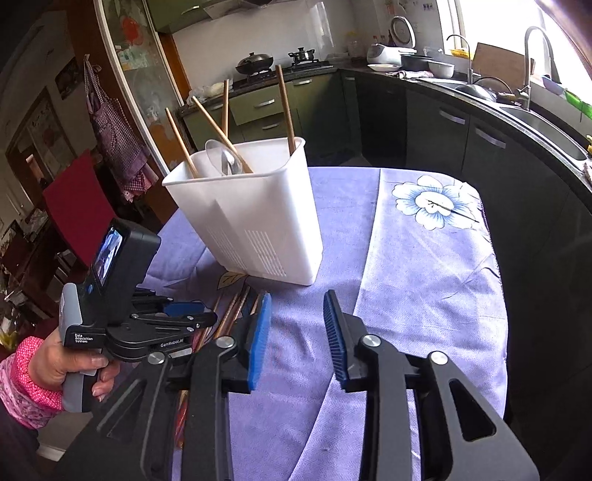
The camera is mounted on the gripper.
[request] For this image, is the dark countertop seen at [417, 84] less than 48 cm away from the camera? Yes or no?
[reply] No
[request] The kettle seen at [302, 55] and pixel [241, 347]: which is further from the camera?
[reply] The kettle seen at [302, 55]
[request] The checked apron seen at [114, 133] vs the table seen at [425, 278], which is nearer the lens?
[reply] The table
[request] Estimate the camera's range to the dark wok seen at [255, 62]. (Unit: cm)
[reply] 135.6 cm
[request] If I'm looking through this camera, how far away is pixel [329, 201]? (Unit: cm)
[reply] 36.7 cm
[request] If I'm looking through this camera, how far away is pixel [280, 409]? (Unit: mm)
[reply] 180 mm
